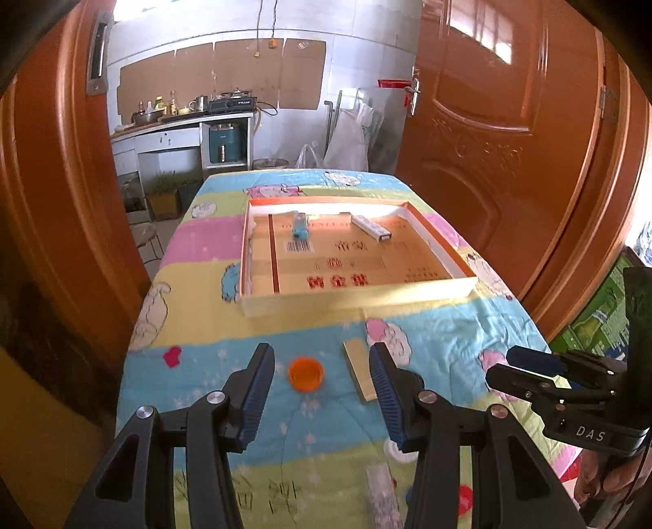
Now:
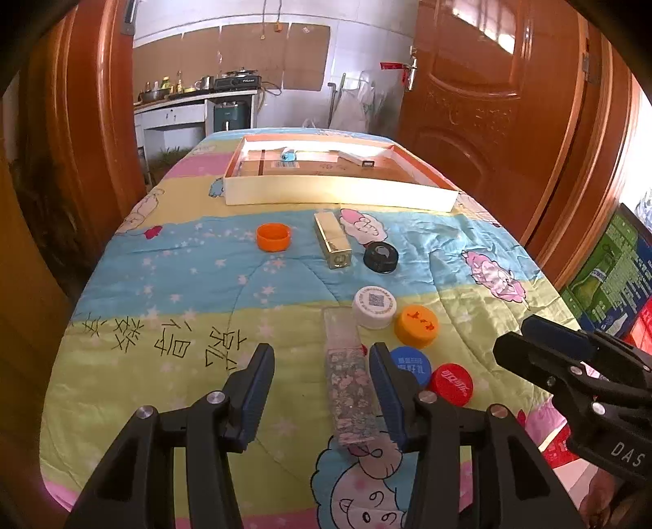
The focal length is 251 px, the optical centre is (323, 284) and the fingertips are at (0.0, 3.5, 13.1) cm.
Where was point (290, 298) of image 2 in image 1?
[331, 445]
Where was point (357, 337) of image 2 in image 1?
[389, 475]
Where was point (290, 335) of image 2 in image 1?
[336, 480]
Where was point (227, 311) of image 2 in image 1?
[277, 463]
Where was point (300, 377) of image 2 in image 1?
[346, 513]
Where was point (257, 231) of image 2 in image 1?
[289, 373]
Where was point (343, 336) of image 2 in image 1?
[380, 480]
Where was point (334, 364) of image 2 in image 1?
[377, 510]
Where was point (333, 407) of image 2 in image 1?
out of view
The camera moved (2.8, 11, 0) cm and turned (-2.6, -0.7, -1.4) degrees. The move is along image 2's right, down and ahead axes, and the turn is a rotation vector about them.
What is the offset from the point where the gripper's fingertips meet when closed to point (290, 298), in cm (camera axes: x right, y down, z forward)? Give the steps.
Match in image 1: (331, 445)
Lens distortion: too large to triangulate
Estimated depth ≈ 17.5 cm
Right of the camera = (x - centre x) * depth / focal length = (290 - 323) * 17.5 / 251 = -2.3 cm
Down from the camera = (y - centre y) * depth / focal length = (298 - 284) * 17.5 / 251 = 1.0 cm
Offset = (right, down, depth) - fingertips = (-2.3, 1.0, 17.5) - (0.0, 3.5, 13.1) = (-2.3, -2.5, 4.4) cm
Would closing now pinch that exact spot? no
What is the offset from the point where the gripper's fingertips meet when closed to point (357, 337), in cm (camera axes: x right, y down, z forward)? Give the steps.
Match in image 1: (389, 475)
Lens distortion: too large to triangulate
Estimated depth ≈ 14.5 cm
Right of the camera = (x - centre x) * depth / focal length = (357 - 323) * 14.5 / 251 = 2.0 cm
Down from the camera = (y - centre y) * depth / focal length = (337 - 284) * 14.5 / 251 = 3.1 cm
Offset = (right, down, depth) - fingertips = (2.0, 3.1, 14.5) - (0.0, 3.5, 13.1) = (2.0, -0.4, 1.4) cm
Would closing now pinch that exact spot? maybe
